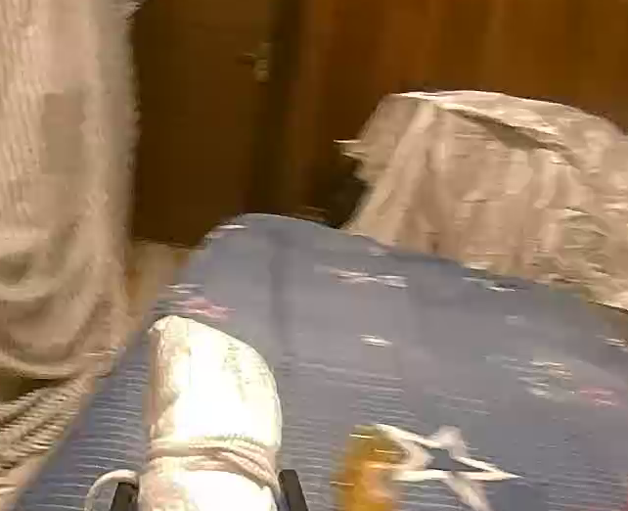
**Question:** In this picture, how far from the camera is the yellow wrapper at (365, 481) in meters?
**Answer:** 0.43

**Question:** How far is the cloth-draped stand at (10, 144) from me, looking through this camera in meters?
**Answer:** 1.23

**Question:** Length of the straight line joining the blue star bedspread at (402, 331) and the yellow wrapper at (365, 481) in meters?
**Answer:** 0.47

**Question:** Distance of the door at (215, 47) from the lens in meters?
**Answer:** 2.59

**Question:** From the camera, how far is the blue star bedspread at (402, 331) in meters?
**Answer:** 0.89

